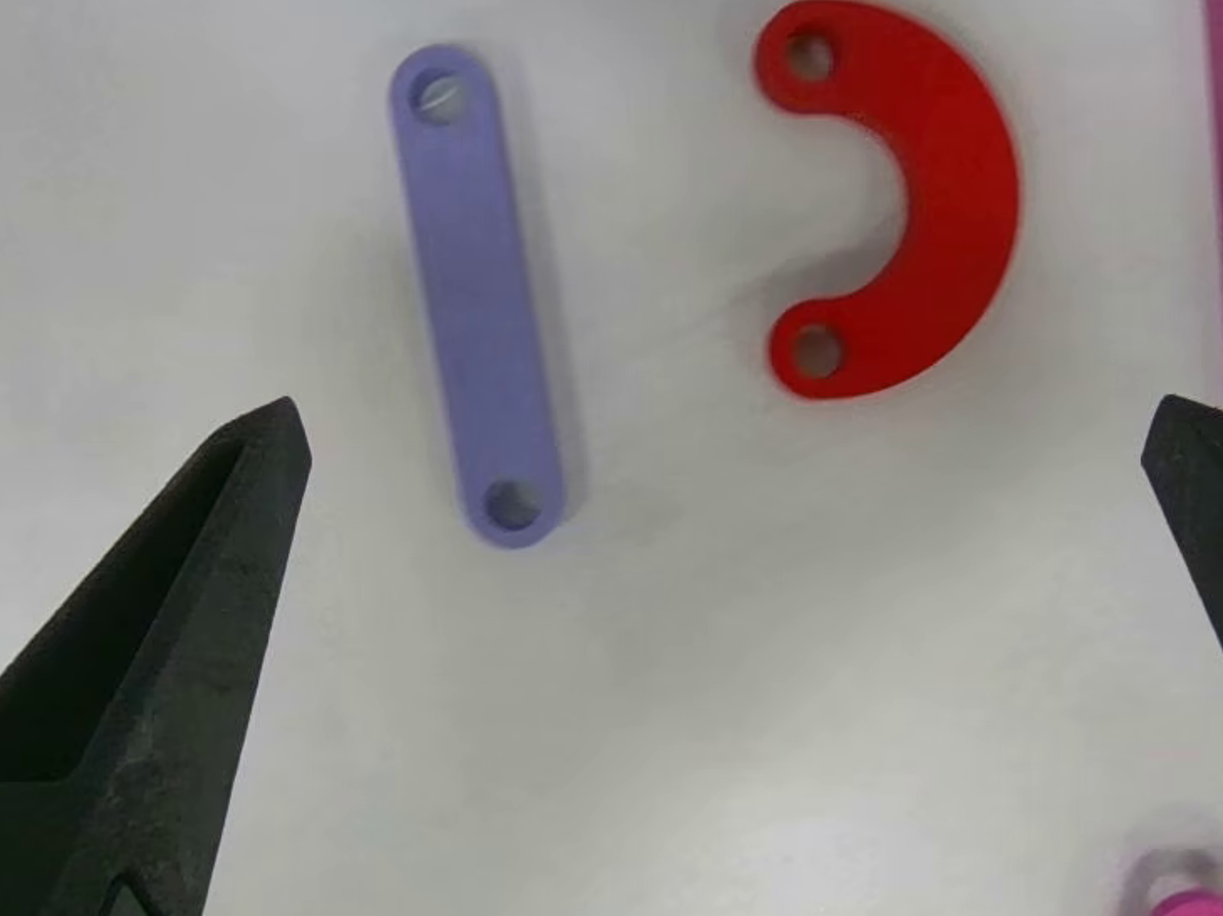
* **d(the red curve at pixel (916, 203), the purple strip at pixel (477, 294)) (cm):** 7.8
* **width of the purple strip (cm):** 1.9
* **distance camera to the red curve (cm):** 18.8
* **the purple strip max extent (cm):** 8.9
